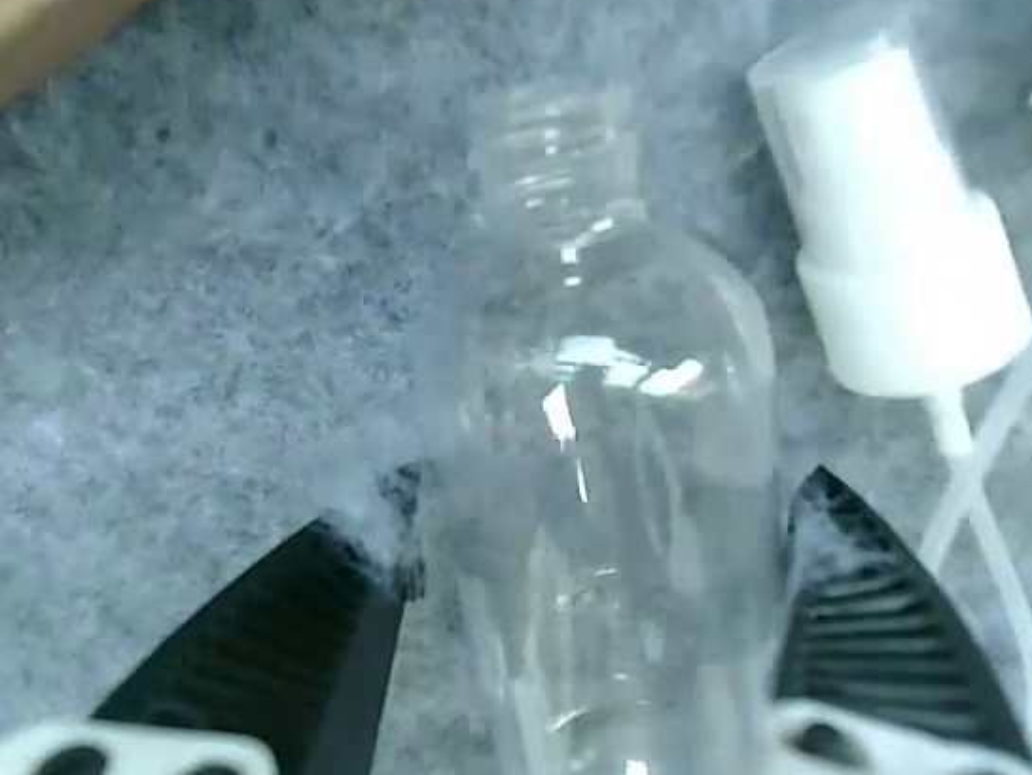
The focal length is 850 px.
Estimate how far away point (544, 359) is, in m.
0.118
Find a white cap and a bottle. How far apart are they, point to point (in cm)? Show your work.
White cap: pixel (906, 270), depth ≈ 10.0 cm
Bottle: pixel (608, 366), depth ≈ 11.8 cm
Offset across the image ≈ 3.3 cm
Depth offset = 11.8 − 10.0 = 1.8 cm
Distance = √(offset across the image² + depth offset²) = √(3.3² + 1.8²) = 3.8 cm
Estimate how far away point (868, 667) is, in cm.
8.5
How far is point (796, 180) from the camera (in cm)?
10.5
